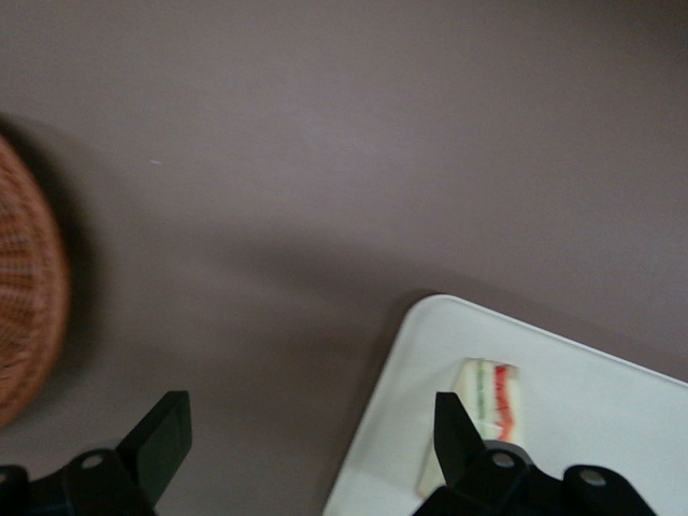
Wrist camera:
Can you estimate how far pixel x=482, y=210 is from pixel x=638, y=436?
A: 0.272m B: 0.171m
A
Can you estimate how far pixel x=550, y=461 is from pixel x=95, y=349?
A: 0.434m B: 0.127m C: 0.235m
A
Can you estimate how far pixel x=323, y=427 is from pixel x=283, y=233?
A: 0.108m B: 0.183m
B
What's the camera's distance to pixel x=95, y=349?
A: 0.167m B: 0.784m C: 0.077m D: 0.362m
D
